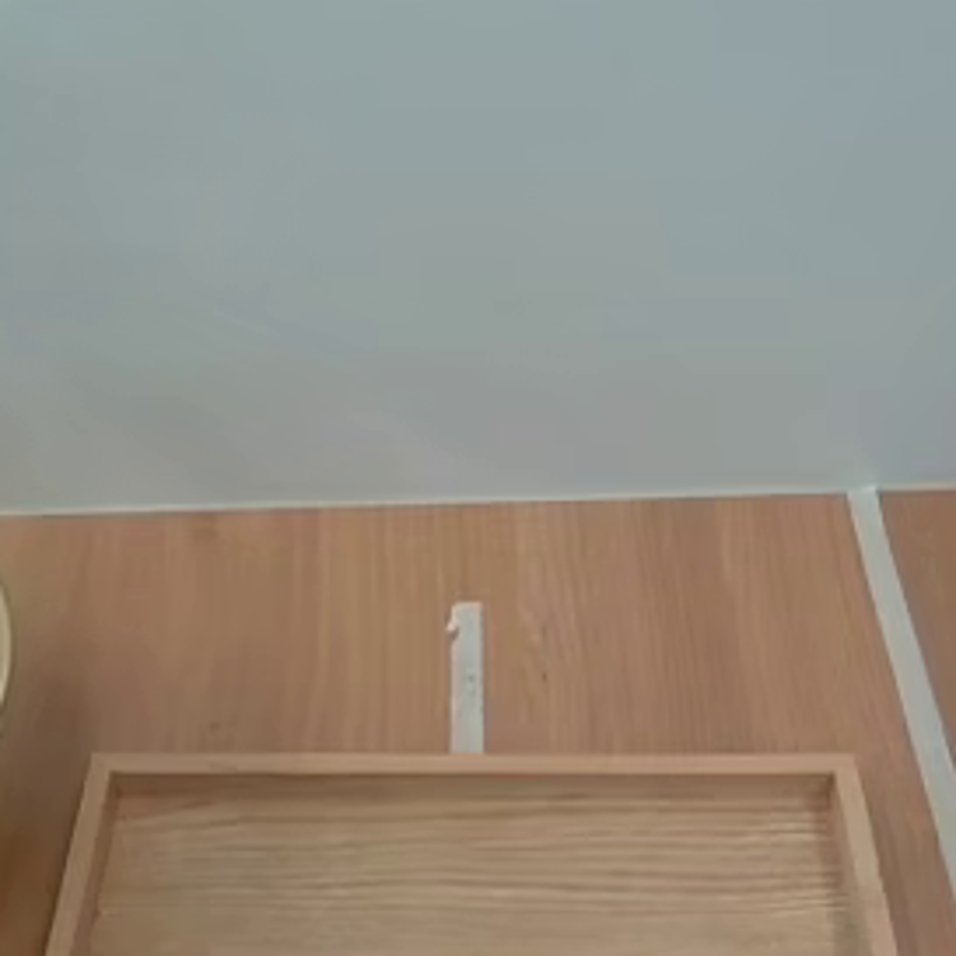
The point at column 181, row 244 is 5.0 inches above the table.
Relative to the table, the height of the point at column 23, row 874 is 0.0 inches.
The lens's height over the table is 15.6 inches.
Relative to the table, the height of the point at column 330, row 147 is 6.4 inches.
